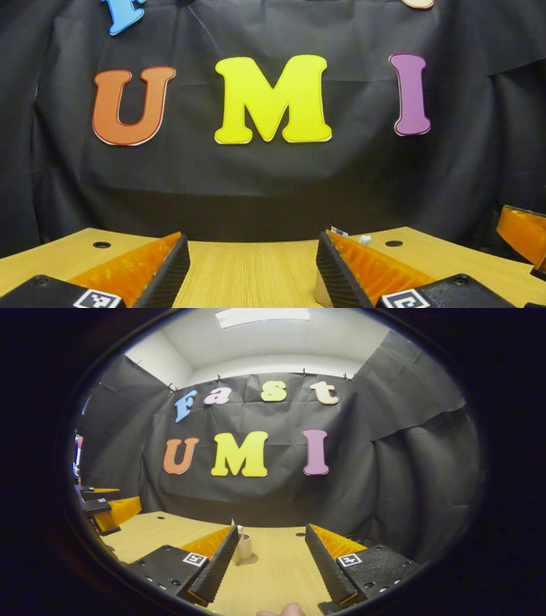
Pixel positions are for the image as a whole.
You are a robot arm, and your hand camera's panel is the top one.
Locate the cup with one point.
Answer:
[321,300]

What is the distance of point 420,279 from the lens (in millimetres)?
83

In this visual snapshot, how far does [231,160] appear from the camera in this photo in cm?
58.4

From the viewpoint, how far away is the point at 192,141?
0.585 meters

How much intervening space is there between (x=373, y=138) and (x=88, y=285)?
25.21 inches

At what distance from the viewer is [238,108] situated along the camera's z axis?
59.6cm

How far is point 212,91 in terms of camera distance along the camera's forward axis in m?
0.603

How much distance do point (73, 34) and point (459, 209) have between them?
1282mm

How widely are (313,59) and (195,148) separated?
1.241ft

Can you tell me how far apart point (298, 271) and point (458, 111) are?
0.583 m

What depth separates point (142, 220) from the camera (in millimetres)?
573

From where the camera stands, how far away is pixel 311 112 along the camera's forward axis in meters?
0.606

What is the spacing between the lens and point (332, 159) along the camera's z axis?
608mm

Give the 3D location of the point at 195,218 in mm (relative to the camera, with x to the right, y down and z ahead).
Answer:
(-176, 172, 581)

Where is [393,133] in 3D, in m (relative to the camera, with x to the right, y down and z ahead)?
(0.303, -0.052, 0.618)
